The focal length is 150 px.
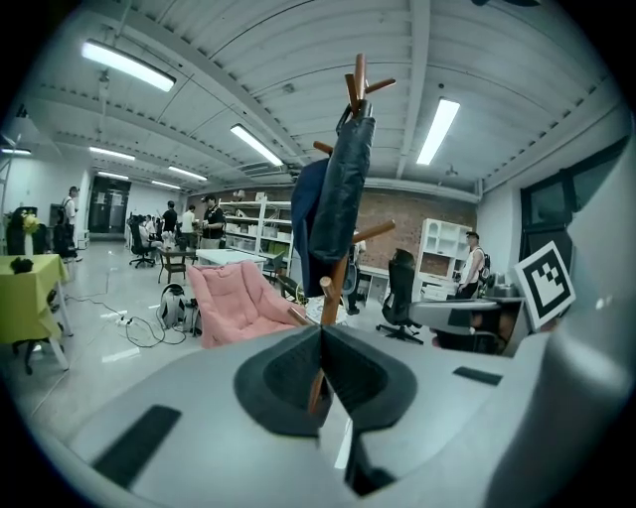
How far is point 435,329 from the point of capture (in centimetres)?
13.3

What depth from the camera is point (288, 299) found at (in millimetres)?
1391

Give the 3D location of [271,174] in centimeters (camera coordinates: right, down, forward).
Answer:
(-102.2, -176.6, 303.7)

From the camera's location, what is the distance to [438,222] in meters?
2.362

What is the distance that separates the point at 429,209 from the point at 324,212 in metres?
3.323

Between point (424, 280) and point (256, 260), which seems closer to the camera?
point (256, 260)

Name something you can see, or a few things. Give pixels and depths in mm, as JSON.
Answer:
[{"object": "umbrella", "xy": [344, 190], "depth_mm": 203}]

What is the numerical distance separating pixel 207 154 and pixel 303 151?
76.34 inches

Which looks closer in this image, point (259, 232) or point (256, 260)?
point (256, 260)

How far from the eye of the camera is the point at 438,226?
92.94 inches

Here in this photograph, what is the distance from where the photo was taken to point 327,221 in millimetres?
215

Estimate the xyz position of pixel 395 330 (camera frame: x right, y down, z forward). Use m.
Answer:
(0.998, 1.009, 1.684)

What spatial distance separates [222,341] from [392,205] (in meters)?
3.218

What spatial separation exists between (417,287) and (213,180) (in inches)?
216.92

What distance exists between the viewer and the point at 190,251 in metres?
2.003

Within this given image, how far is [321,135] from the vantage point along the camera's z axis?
194.2 cm

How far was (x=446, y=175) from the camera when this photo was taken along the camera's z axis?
6.843ft

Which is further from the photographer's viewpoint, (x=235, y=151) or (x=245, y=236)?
(x=245, y=236)
